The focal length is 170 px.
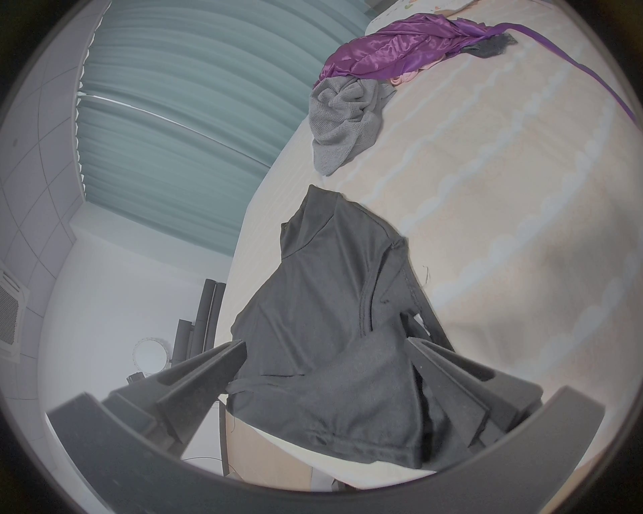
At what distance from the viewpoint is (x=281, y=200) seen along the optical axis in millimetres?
578

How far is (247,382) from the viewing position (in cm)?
32.2

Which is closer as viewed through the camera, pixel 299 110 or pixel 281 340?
pixel 281 340

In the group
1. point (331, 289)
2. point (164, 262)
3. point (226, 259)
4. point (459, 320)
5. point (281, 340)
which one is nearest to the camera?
point (459, 320)

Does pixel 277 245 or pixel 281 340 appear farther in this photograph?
pixel 277 245

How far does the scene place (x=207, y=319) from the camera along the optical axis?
1.889 meters

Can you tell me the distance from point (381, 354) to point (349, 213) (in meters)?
0.161

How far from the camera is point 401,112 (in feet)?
0.705

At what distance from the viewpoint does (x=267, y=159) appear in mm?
1446

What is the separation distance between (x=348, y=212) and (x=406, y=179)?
0.265 feet

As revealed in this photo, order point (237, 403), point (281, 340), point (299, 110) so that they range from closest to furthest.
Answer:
point (281, 340) → point (237, 403) → point (299, 110)

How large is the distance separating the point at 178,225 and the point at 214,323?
1369 mm

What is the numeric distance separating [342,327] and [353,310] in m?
0.025

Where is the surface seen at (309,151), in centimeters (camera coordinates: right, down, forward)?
(-3.7, -34.4, 51.9)

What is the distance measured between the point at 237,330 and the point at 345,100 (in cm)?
64.0

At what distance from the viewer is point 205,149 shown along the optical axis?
1.258 m

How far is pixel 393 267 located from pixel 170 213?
8.345 ft

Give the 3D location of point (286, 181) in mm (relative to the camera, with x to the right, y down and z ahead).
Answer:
(-135, -288, 627)

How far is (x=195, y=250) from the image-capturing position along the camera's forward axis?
217.5 centimetres

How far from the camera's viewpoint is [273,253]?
455 millimetres

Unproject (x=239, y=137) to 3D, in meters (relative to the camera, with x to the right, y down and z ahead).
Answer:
(-0.708, -1.029, 1.235)

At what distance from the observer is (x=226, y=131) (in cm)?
116.7
